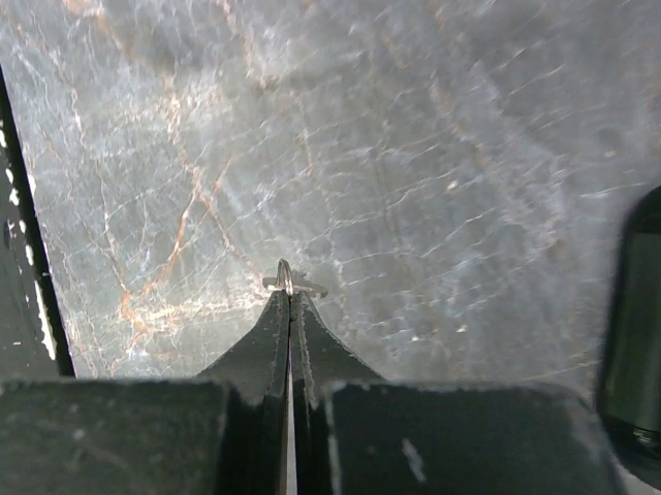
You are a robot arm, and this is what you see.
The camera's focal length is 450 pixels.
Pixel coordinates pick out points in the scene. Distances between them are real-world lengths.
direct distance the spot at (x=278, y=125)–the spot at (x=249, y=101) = 2 cm
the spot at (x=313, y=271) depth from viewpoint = 23 cm
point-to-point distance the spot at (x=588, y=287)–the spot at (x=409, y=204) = 10 cm
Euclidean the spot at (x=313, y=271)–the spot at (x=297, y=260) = 1 cm
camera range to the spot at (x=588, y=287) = 23 cm
